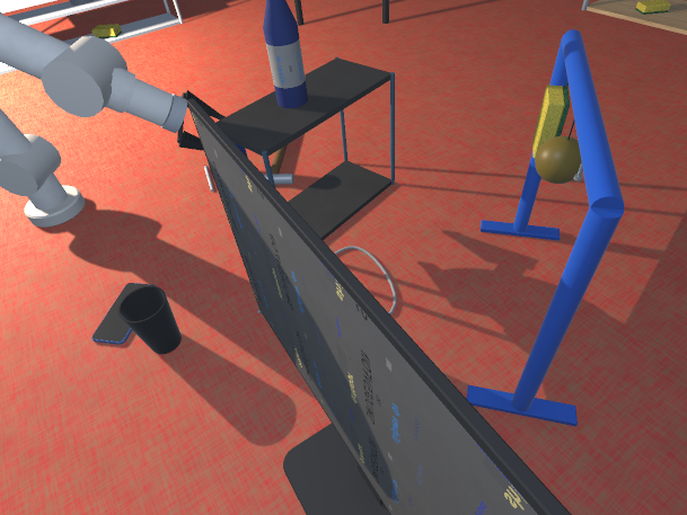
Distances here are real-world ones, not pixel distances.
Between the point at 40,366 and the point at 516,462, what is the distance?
35.34 inches

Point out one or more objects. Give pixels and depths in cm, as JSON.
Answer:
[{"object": "sponge", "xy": [551, 115], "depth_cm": 64.2}, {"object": "ball", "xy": [558, 160], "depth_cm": 60.3}, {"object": "cup", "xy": [156, 326], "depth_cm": 75.4}]

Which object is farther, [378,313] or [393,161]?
[393,161]

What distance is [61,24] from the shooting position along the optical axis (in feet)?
7.453

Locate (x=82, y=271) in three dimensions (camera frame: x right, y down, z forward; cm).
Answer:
(-57.8, 3.0, 99.0)

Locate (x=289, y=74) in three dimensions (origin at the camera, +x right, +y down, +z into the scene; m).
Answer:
(-0.097, -0.330, 0.802)

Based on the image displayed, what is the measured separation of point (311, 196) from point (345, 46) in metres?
0.968

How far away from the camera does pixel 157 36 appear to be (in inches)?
79.75

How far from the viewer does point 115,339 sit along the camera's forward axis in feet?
2.757

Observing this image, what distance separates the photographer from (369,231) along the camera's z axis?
100.5 centimetres

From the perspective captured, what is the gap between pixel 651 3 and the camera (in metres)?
1.711

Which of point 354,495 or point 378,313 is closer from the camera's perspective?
point 378,313

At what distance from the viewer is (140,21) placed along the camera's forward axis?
2162 millimetres

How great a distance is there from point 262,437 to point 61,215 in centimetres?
79.7

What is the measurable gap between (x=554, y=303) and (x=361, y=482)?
1.189 ft

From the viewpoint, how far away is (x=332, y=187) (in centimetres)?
111.1

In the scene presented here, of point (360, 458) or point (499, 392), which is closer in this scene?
point (360, 458)

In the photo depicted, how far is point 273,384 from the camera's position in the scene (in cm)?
75.8
